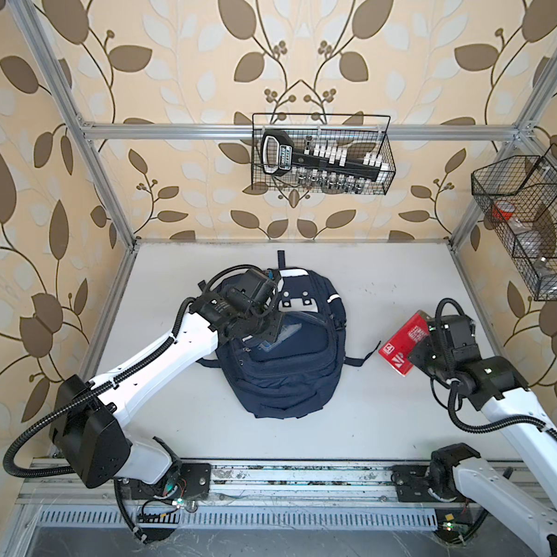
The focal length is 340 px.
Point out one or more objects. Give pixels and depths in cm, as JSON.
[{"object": "black socket wrench set", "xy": [307, 161], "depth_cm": 86.5}]
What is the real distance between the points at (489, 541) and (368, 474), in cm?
25.0
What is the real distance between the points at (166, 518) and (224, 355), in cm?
36.8
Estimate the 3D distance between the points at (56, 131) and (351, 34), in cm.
76.1
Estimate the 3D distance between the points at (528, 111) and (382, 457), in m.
0.942
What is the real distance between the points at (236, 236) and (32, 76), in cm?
70.2
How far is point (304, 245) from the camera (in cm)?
123.2
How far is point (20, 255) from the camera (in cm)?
74.7
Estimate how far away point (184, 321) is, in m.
0.529
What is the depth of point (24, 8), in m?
0.723
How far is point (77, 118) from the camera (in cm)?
90.9
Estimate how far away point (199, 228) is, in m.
1.229
